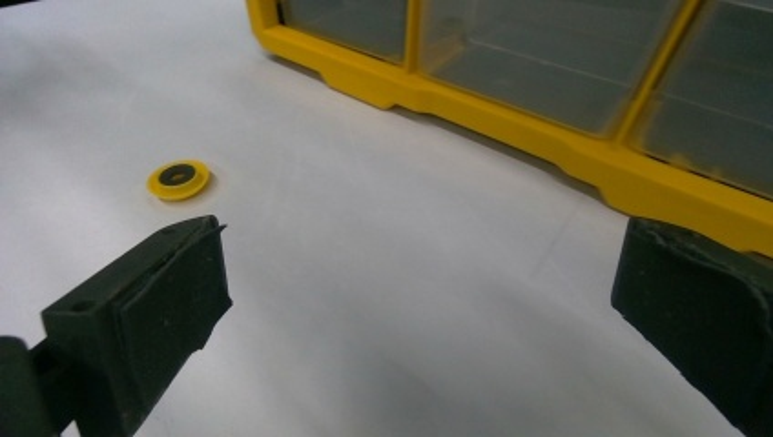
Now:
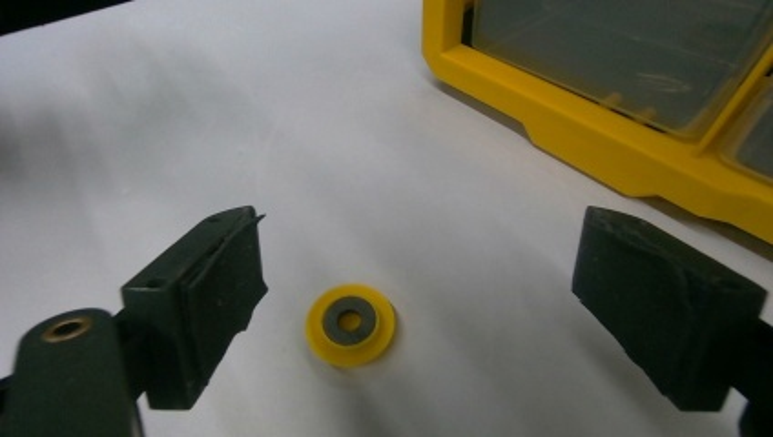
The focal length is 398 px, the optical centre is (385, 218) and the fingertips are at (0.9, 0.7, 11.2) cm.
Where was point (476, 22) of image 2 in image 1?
[285, 7]
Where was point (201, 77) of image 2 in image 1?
[77, 57]
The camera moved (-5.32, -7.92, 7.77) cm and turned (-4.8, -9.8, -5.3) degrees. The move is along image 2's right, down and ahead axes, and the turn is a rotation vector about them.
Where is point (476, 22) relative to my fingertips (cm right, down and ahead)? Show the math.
Match in image 1: (285, 7)
Lens distortion: small
Corrected for the turn = (285, 7) rotated by (4.8, 9.8, 5.3) degrees = (374, -38)
Disparity in x = 374 - 476 = -102 px
Pixels from centre = 374 - 385 = -11 px
Depth = (focal length · move right - pixels from centre · move ahead) / disparity = (398 · (-5.32) - (-11) · 7.77) / (-102) = (-2117.36 - (-85.47)) / (-102) = -2031.89 / (-102) = 19.9 cm
Right of the camera = (x - centre x) · depth / focal length = (476 - 385) · 19.9 / 398 = 4.5 cm
Down from the camera = (y - centre y) · depth / focal length = (22 - 218) · 19.9 / 398 = -9.8 cm
From the fingertips = (right, down, depth) - fingertips = (4.5, -9.8, 19.9) - (0.9, 0.7, 11.2) = (3.6, -10.5, 8.7) cm
Between the fingers? no
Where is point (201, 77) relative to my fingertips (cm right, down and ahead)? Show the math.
Match in image 1: (77, 57)
Lens distortion: small
Corrected for the turn = (77, 57) rotated by (4.8, 9.8, 5.3) degrees = (181, 13)
Disparity in y = 13 - 77 = -64 px
Pixels from centre = 13 - 218 = -205 px
Depth = (focal length · move down - pixels from centre · move ahead) / disparity = (398 · (-7.92) - (-205) · 7.77) / (-64) = (-3152.16 - (-1592.85)) / (-64) = -1559.31 / (-64) = 24.4 cm
Right of the camera = (x - centre x) · depth / focal length = (201 - 385) · 24.4 / 398 = -11.3 cm
Down from the camera = (y - centre y) · depth / focal length = (77 - 218) · 24.4 / 398 = -8.6 cm
From the fingertips = (right, down, depth) - fingertips = (-11.3, -8.6, 24.4) - (0.9, 0.7, 11.2) = (-12.2, -9.3, 13.2) cm
Between the fingers? no
